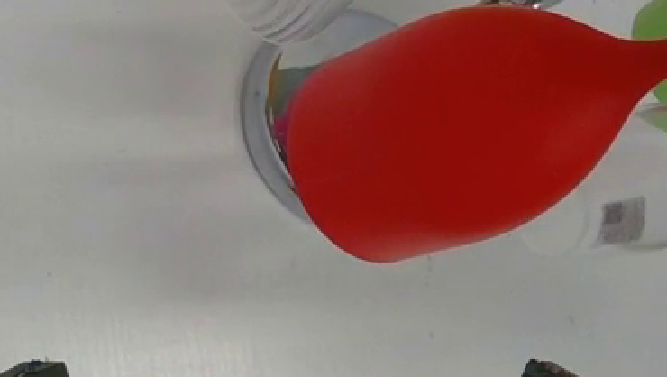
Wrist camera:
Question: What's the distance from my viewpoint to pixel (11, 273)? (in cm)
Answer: Around 40.8cm

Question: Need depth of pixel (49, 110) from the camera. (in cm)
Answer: Around 44.2cm

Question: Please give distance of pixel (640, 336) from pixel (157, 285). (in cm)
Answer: Around 36.0cm

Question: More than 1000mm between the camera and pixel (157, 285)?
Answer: No

